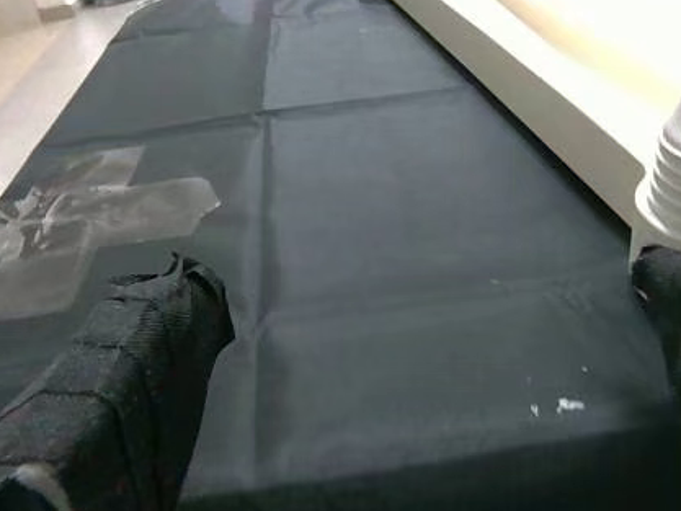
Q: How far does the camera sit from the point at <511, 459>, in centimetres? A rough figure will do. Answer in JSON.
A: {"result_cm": 19}
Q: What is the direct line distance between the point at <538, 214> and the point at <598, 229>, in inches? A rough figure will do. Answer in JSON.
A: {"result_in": 1}
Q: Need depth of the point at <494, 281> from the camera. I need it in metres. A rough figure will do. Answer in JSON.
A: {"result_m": 0.25}
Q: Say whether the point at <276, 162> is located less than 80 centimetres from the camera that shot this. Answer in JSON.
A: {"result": true}
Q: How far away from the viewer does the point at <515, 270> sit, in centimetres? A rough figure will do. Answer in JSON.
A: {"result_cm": 25}
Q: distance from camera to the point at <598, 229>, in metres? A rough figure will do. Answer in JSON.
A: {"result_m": 0.26}
